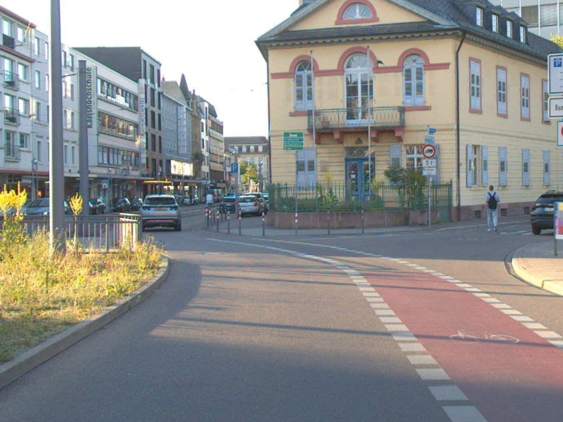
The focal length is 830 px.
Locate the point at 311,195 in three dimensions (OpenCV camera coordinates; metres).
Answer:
(1.51, -0.73, 42.04)

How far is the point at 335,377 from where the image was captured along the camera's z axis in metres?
7.39

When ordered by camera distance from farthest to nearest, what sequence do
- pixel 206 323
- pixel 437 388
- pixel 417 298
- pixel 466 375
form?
pixel 417 298 > pixel 206 323 > pixel 466 375 > pixel 437 388

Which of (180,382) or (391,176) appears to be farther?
(391,176)

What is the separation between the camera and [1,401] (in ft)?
21.8

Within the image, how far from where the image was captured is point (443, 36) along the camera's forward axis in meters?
38.9

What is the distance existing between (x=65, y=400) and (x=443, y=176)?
113 feet

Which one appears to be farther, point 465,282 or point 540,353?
point 465,282

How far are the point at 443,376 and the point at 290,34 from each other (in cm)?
3610

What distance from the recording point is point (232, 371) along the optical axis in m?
7.70

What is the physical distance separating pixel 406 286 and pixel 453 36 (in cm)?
2634

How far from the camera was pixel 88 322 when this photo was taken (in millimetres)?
10143

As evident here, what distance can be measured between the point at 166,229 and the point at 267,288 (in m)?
24.1

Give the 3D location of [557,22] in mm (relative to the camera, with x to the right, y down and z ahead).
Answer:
(25265, -16557, 73639)

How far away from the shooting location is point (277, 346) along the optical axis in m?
9.01

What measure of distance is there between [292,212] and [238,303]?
75.3ft

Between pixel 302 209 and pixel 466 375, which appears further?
pixel 302 209

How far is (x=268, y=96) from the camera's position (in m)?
42.8

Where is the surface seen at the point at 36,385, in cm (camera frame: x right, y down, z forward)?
(-204, 139, 726)

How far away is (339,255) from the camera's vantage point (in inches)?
894

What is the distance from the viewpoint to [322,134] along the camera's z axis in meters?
40.7

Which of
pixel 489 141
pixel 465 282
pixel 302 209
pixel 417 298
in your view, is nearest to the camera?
pixel 417 298

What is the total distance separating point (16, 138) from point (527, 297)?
64.1m
